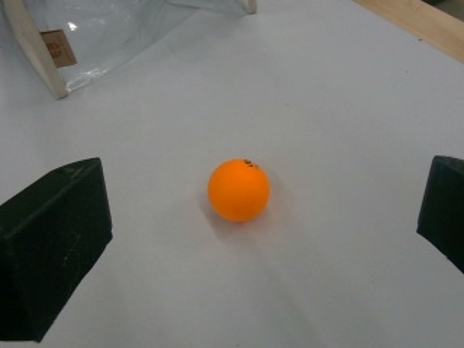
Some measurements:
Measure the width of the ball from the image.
Approx. 4 centimetres

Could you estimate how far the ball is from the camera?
Approx. 19 centimetres

